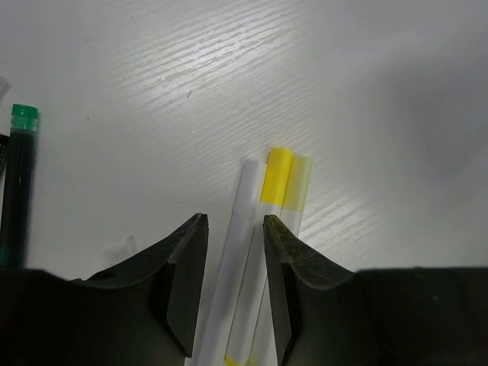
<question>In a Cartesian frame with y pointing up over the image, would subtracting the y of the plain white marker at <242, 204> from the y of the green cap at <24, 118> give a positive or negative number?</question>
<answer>positive</answer>
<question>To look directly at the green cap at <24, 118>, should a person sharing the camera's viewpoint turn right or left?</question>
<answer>left</answer>
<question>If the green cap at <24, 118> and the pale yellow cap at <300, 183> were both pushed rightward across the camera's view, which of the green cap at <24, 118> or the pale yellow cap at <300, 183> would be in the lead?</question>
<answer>the pale yellow cap</answer>
